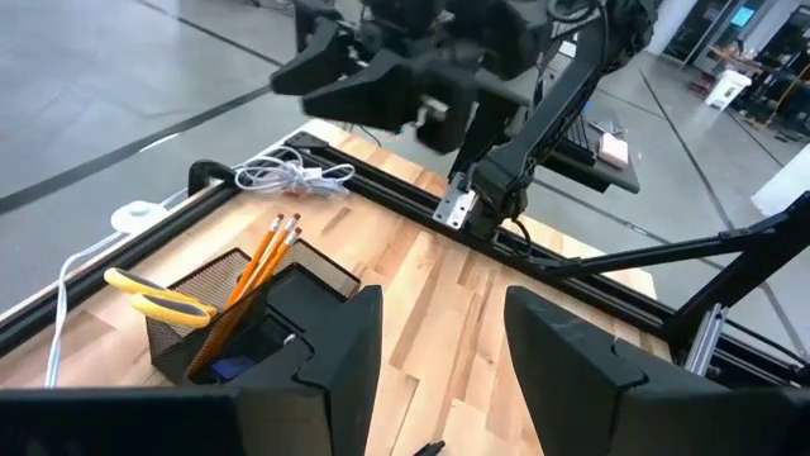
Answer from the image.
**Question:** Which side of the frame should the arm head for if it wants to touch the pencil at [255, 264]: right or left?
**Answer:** left

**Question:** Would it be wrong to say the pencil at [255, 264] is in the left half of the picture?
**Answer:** no

